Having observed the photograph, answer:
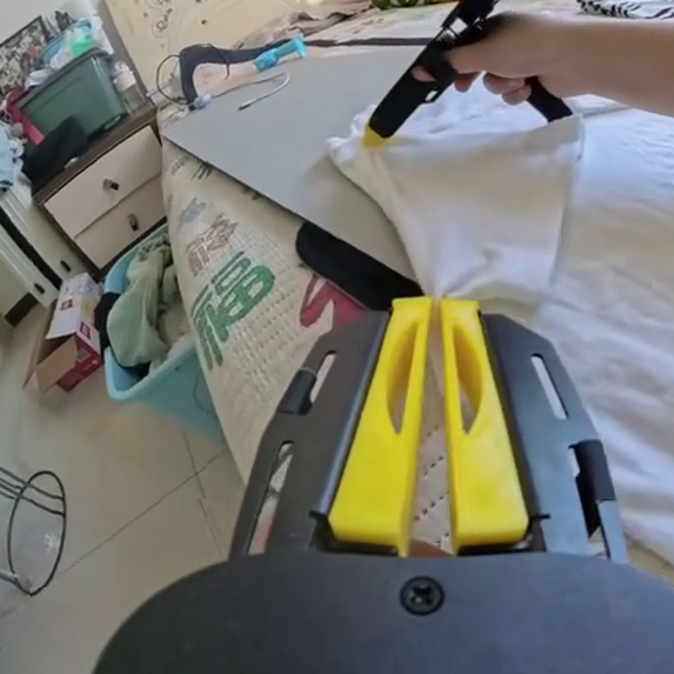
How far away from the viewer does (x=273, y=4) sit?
1609 millimetres

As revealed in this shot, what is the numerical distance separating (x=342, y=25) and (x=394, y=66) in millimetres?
1128

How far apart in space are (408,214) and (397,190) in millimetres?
41

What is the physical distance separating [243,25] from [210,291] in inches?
79.71

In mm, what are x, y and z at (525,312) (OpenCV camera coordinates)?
(104, -13, 197)

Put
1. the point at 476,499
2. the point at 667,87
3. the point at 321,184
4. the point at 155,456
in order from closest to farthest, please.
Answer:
the point at 476,499 < the point at 667,87 < the point at 321,184 < the point at 155,456

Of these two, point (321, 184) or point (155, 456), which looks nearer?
point (321, 184)

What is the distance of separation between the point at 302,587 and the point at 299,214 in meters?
0.347

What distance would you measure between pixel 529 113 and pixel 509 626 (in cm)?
42.9

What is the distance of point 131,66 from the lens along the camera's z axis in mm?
1537

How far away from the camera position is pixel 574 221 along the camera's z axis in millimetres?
220

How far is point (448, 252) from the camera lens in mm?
235

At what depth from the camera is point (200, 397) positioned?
78.0 cm

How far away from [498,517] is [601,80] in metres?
0.286

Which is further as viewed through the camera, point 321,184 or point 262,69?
point 262,69

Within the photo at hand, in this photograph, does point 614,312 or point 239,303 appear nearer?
point 614,312

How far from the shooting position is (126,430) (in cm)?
114.4

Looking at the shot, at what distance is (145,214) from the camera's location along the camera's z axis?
156.9cm

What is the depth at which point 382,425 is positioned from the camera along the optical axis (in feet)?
0.271

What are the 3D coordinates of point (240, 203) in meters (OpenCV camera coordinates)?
(-0.128, -0.165, 0.473)

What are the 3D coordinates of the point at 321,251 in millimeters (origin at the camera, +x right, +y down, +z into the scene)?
(-14, -70, 317)

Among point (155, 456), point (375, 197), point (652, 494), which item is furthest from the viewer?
point (155, 456)

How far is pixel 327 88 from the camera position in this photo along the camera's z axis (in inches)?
25.94
